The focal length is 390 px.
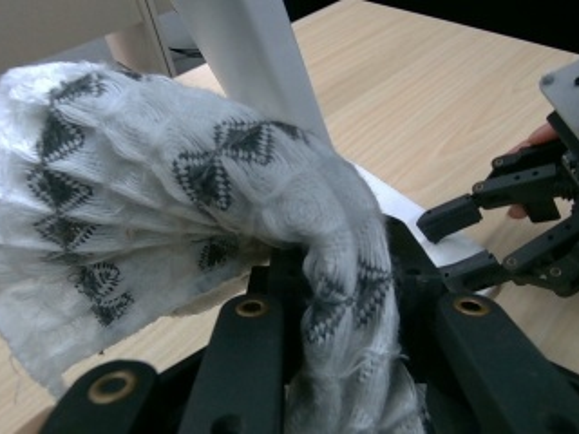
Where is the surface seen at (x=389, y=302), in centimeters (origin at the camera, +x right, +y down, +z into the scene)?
(1.9, 1.6, 7.4)

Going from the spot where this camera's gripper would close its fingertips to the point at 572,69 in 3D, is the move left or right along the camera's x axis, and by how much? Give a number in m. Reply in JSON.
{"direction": "right", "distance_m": 0.122}

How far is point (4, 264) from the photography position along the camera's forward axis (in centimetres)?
8.3

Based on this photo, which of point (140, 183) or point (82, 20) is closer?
point (140, 183)

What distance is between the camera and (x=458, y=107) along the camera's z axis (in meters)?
0.414

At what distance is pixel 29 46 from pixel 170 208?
164.9cm

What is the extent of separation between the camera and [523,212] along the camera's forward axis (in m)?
0.256

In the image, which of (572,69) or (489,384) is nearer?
(489,384)

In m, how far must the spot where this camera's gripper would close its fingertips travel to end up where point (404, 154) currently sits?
0.282

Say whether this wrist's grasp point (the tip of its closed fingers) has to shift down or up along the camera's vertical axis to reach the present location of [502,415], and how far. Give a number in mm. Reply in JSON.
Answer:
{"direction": "down", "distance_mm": 18}

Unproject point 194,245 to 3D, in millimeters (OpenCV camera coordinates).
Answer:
(-22, 7, 93)

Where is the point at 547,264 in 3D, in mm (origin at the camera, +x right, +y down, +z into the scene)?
(138, 26, 204)

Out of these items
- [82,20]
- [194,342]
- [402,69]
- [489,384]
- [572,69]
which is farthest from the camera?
[82,20]

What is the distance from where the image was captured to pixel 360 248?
0.247ft

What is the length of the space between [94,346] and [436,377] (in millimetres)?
74

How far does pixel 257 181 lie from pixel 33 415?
257 mm

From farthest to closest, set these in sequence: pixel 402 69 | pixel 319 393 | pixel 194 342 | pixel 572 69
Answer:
pixel 402 69 > pixel 194 342 > pixel 572 69 > pixel 319 393

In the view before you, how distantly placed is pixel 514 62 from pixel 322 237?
0.513m

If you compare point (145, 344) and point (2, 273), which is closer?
point (2, 273)

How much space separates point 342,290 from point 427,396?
29 millimetres

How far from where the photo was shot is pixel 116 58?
6.783 feet

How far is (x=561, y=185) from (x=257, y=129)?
0.221m

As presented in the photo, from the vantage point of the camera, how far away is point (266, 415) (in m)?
0.049

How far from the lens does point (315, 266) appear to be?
0.075 metres

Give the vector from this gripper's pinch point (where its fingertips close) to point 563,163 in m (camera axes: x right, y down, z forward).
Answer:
(0.145, -0.039, 0.108)

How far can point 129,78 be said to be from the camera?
0.080 metres

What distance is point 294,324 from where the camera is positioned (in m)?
0.079
